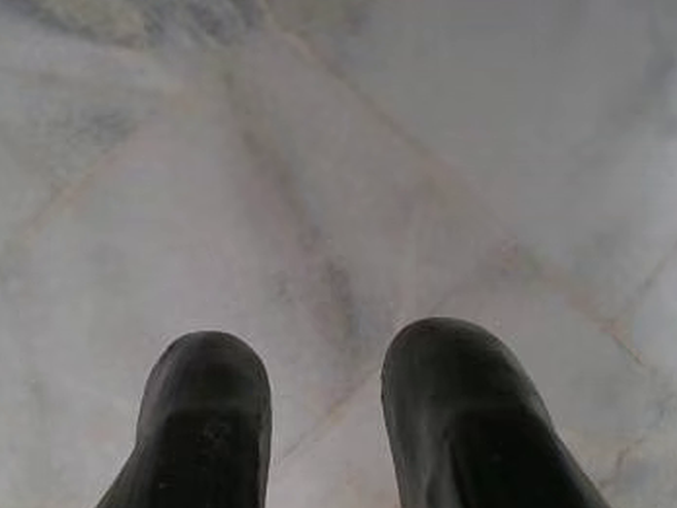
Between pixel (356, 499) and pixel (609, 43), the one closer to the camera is pixel (356, 499).
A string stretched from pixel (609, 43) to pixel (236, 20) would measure 33.4 cm.
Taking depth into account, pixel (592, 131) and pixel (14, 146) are 51.5 cm apart.
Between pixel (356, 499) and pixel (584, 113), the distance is 38.6 cm.
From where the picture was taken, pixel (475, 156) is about 71.5 cm away.
